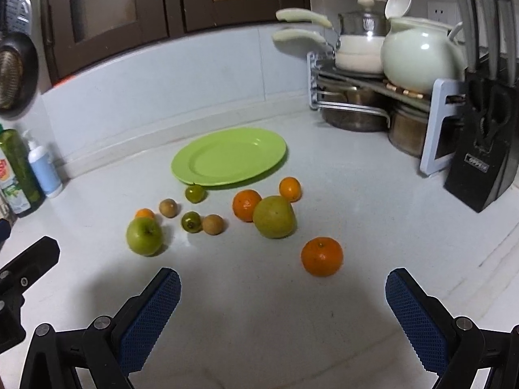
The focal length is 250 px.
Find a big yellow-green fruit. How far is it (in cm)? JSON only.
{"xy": [274, 217], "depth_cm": 27.8}
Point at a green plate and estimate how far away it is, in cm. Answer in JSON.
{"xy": [229, 156], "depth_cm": 47.9}
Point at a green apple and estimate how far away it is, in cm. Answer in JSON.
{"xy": [143, 231], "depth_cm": 26.7}
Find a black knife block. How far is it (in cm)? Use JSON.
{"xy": [481, 173], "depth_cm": 28.2}
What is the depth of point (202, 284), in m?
0.253
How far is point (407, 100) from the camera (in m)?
0.351
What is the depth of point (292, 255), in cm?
28.1
